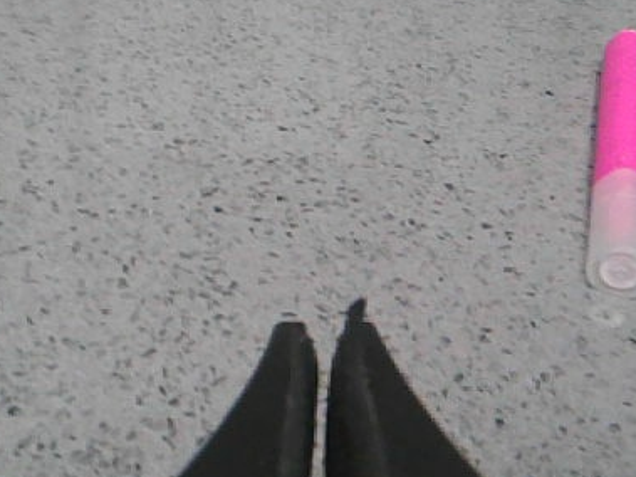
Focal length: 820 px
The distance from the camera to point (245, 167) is 9.2 inches.
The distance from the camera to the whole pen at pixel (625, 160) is 9.3 inches.
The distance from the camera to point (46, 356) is 7.0 inches.
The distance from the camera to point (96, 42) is 11.0 inches.
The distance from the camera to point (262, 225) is 8.5 inches.
